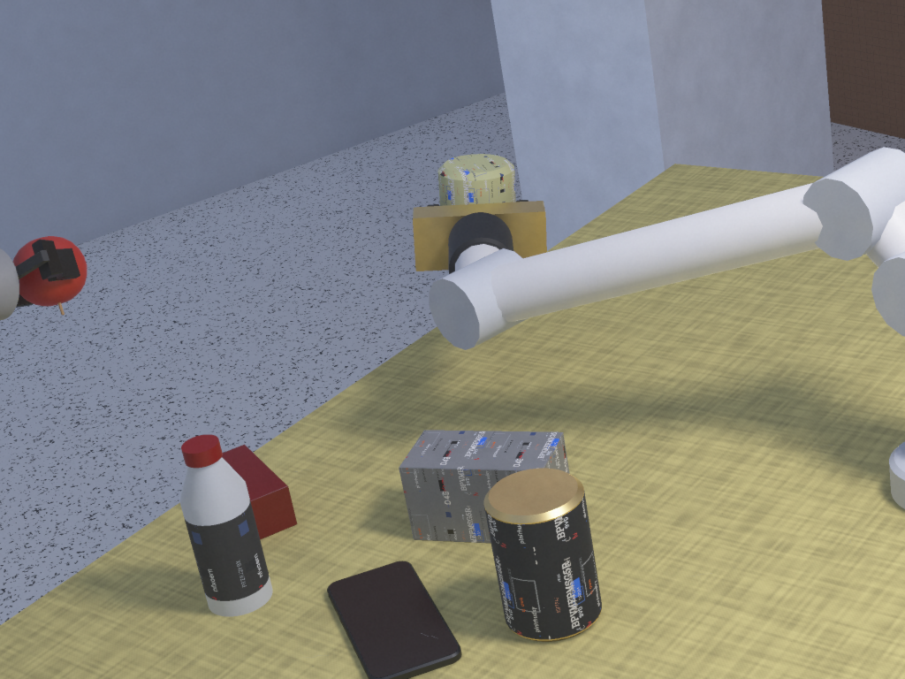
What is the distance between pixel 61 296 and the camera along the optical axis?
1.332 m

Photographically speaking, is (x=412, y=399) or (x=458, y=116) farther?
(x=458, y=116)

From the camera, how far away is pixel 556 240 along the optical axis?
8.797 ft

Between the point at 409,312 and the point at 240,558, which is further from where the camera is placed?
the point at 409,312

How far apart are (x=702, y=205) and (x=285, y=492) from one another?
749 mm

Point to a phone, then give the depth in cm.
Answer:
[393, 622], 126.2 cm

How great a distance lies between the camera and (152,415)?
11.581 ft

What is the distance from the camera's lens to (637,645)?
1.198 metres

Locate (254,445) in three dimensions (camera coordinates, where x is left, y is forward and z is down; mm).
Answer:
(400, 3323, 213)

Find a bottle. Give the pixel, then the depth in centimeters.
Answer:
(223, 530), 129.0 centimeters

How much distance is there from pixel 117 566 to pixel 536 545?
42.9 cm

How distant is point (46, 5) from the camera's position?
4378 mm

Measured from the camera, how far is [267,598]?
1.333 metres

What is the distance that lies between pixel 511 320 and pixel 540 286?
1.97 inches

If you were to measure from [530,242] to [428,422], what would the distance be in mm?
196

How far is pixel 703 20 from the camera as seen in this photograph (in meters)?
2.513

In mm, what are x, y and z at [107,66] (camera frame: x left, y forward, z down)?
(945, 4515, -746)

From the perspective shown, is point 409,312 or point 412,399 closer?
point 412,399

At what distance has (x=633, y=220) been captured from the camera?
1948 mm
